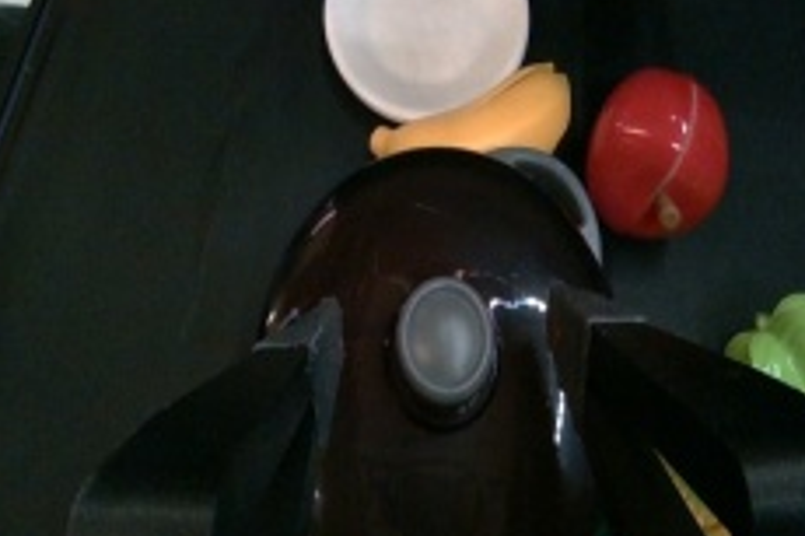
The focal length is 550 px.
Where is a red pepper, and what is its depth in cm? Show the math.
Location: (659, 148)
Edge pixels: (589, 152), (729, 152)
Size in the image = 729 - 589 = 140 px
Real size ≈ 5.3 cm
Depth = focal length × real size / size in the image = 550 × 5.3 / 140 = 20.8 cm
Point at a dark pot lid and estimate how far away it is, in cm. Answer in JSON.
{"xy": [442, 394], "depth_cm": 12.7}
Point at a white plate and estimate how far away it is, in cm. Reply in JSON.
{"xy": [435, 8], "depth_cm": 28.1}
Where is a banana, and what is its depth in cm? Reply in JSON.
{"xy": [477, 127], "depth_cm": 23.4}
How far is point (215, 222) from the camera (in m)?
0.243
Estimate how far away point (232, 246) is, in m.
0.240
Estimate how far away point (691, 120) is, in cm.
21.0
